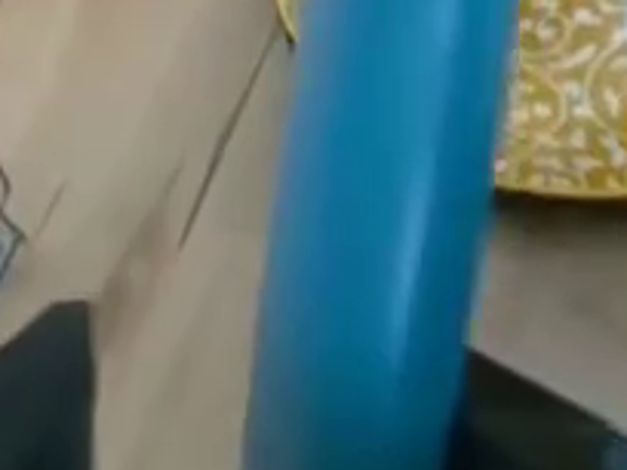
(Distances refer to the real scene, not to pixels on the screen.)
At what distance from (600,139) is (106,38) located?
0.19 meters

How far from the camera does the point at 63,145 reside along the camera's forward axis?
38.9cm

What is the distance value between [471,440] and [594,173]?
10.69 inches

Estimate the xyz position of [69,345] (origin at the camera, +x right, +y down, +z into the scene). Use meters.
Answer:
(-0.022, 0.010, 0.089)

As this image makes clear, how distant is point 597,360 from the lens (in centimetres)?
35.0

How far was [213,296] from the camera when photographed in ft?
1.20

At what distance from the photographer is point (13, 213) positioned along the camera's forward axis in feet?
1.26

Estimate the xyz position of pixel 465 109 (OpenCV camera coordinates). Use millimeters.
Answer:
(12, -10, 83)

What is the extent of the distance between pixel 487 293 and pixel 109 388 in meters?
0.14

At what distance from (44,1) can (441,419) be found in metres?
0.37

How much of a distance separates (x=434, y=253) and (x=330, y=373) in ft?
0.04

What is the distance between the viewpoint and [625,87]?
1.175ft

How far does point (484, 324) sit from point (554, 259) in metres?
0.03

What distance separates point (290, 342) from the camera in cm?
8.5

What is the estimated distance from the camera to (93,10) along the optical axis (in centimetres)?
40.6

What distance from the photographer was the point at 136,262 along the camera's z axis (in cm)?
37.3

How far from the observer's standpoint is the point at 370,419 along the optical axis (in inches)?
3.24

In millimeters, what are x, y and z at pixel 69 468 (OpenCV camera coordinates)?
(-21, 20, 82)
